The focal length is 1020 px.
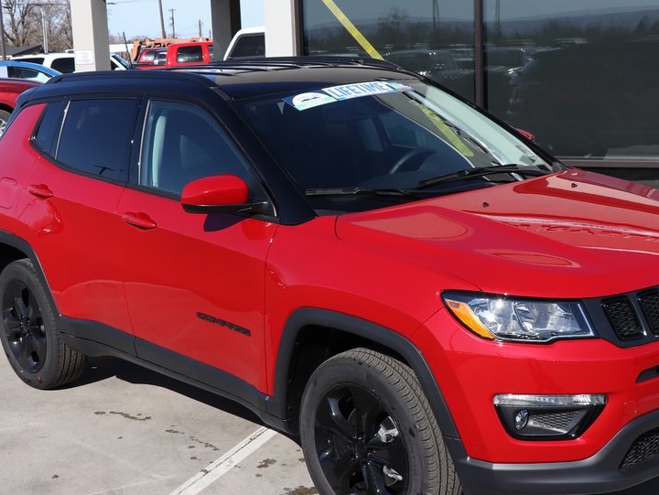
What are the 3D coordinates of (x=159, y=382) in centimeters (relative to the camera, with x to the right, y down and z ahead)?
(-97, 77, 583)

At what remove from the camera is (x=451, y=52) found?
1055 centimetres

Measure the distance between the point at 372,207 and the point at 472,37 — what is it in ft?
22.3

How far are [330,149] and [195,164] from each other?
616mm

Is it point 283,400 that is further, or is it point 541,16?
point 541,16

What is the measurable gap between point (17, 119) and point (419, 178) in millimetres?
2647

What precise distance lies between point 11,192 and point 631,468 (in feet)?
12.2

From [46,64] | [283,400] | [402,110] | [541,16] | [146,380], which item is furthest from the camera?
[46,64]

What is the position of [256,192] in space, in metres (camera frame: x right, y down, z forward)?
(-0.29, -0.22, 4.11)

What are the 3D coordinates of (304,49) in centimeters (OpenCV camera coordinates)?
(-28, -217, 1122)

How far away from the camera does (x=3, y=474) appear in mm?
4609

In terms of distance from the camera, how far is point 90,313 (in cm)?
512

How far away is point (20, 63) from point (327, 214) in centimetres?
2118

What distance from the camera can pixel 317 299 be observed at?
12.3 feet

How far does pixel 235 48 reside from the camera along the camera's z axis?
18355 millimetres

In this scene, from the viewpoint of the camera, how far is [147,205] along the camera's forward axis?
463 cm

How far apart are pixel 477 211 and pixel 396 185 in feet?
1.58

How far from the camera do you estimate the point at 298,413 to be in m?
4.09

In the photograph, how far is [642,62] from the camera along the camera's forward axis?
9855mm

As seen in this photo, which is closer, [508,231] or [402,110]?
[508,231]

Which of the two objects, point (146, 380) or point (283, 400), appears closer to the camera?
point (283, 400)

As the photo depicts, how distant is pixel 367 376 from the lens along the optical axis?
3.58 metres

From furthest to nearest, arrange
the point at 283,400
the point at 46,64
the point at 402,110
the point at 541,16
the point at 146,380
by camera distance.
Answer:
the point at 46,64 > the point at 541,16 > the point at 146,380 > the point at 402,110 > the point at 283,400
